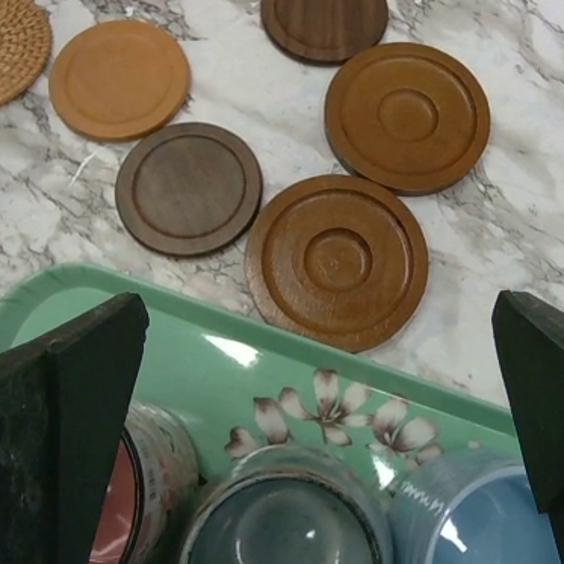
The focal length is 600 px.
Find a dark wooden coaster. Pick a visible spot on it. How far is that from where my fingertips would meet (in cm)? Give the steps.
Where the fingertips would meet: pixel (318, 302), depth ~ 14.9 cm
Dark wooden coaster: pixel (324, 8), depth ~ 41.8 cm
Ahead = object depth - fingertip depth = 41.8 - 14.9 = 26.9 cm
Right of the fingertips ~ -0.9 cm
Down from the fingertips ~ -17.4 cm
Total distance = sqrt(ahead**2 + right**2 + down**2) = sqrt(26.9**2 + (-0.9)**2 + (-17.4)**2) = 32.0 cm
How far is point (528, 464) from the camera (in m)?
0.12
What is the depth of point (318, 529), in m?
0.30
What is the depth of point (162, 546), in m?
0.23
